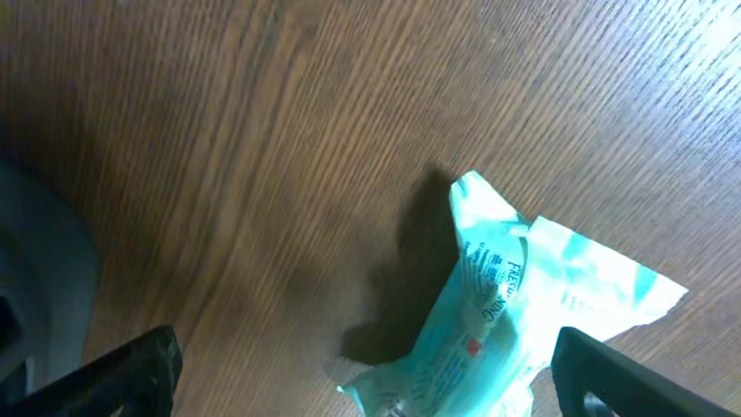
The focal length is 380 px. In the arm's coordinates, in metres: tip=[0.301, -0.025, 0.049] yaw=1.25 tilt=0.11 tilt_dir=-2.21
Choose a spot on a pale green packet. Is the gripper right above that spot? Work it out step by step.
Pale green packet: pixel (538, 279)
Spot straight below the gripper: (383, 237)
Gap right in the picture ~ 0.052 m
Gap up in the picture ~ 0.000 m
Picture right, in the arm's axes = (cos(yaw), sin(yaw)) = (cos(1.25), sin(1.25)) = (0.315, 0.949)
Picture up, in the arm's axes = (-sin(yaw), cos(yaw)) = (-0.949, 0.315)
Move = gap right * picture right + gap up * picture up = 0.052 * (0.315, 0.949) + 0.000 * (-0.949, 0.315) = (0.016, 0.049) m
Goal = tip + move = (0.301, -0.025) + (0.016, 0.049) = (0.317, 0.024) m
Length of the move = sqrt(0.016**2 + 0.049**2) = 0.052 m
Lined up (within 0.02 m)? 0.052 >= 0.02, so no
